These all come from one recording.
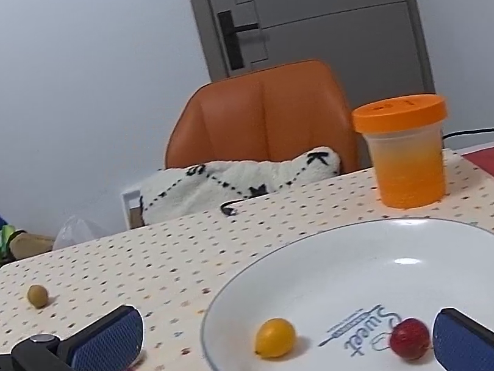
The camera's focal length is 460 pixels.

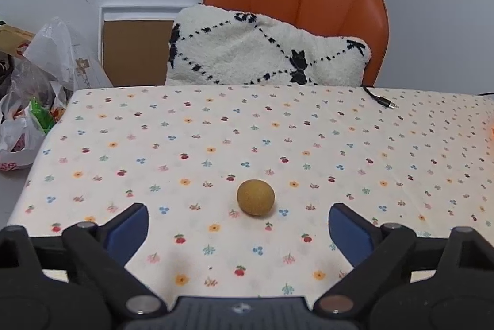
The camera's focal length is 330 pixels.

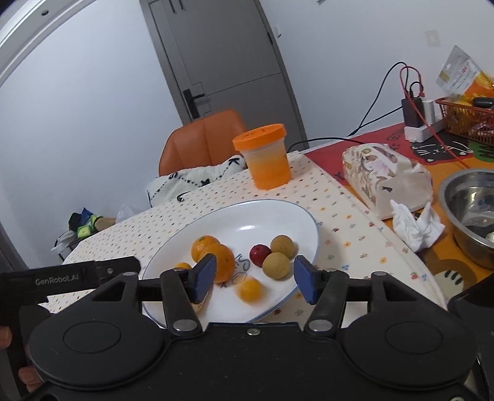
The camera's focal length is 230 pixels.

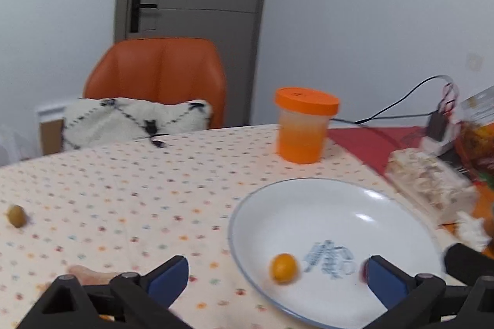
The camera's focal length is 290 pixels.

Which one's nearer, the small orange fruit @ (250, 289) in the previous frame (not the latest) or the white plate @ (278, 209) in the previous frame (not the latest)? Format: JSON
{"answer": "small orange fruit"}
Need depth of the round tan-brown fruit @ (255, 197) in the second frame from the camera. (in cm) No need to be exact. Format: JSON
{"answer_cm": 23}
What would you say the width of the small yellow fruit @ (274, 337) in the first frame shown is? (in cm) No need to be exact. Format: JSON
{"answer_cm": 3}
